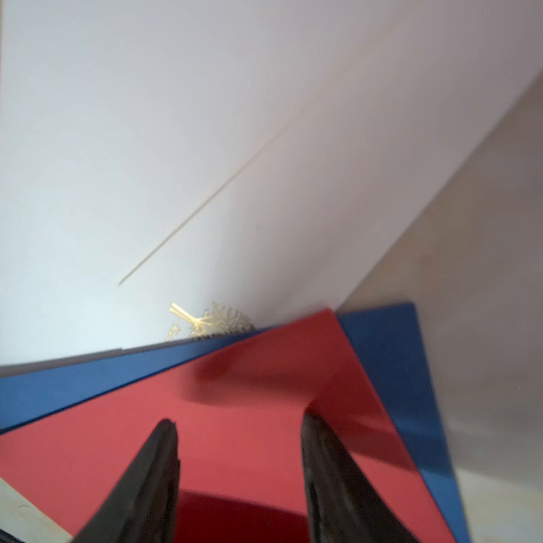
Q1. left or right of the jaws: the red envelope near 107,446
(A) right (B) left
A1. B

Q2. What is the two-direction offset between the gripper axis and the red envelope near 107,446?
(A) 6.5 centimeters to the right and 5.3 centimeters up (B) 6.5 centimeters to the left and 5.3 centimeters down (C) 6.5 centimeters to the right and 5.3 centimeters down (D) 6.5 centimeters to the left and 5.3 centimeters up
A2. B

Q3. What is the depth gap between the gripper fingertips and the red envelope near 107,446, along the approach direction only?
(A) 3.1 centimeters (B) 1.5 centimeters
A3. A

